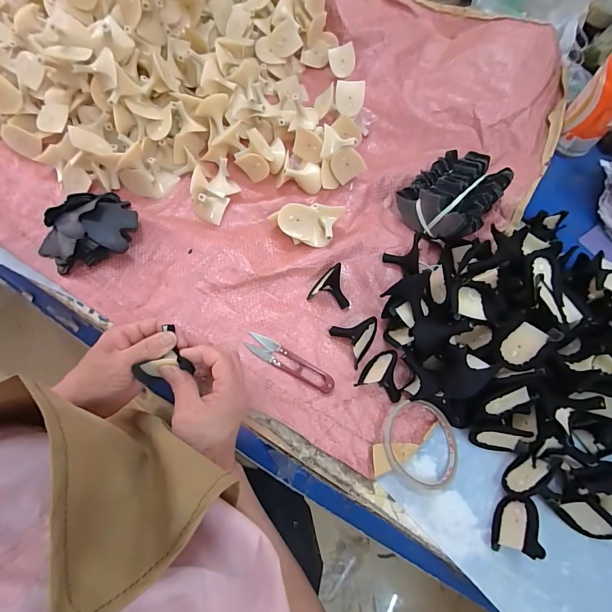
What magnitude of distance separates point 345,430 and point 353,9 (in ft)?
2.327

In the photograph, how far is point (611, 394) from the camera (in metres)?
0.342

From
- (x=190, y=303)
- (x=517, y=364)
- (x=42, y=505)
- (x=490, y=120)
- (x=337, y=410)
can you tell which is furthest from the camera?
(x=490, y=120)

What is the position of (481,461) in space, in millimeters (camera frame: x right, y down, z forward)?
(193, 170, 383)

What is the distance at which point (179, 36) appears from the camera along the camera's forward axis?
0.529 m

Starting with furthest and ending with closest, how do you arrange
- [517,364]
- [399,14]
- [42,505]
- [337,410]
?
1. [399,14]
2. [337,410]
3. [517,364]
4. [42,505]

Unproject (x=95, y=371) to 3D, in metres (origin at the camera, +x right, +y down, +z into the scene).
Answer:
(-0.187, 0.058, 0.312)

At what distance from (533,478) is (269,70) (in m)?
0.677

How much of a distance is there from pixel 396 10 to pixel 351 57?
14.2 centimetres

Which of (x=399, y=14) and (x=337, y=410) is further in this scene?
(x=399, y=14)

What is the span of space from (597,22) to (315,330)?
0.771 meters

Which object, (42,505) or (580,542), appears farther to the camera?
(580,542)

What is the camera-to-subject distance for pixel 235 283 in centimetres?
44.8

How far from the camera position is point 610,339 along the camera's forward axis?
0.354 meters

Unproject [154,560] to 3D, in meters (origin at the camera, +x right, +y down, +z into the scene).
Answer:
(-0.088, 0.147, 0.202)

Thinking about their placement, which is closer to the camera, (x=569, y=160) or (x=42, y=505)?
(x=42, y=505)

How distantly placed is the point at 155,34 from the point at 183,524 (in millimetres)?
607

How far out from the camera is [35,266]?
457 millimetres

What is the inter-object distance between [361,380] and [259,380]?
0.119m

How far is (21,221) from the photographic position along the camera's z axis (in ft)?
1.578

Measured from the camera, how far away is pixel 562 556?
1.142 ft

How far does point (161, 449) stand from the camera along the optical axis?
0.290m

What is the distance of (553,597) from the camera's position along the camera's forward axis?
33.3 cm
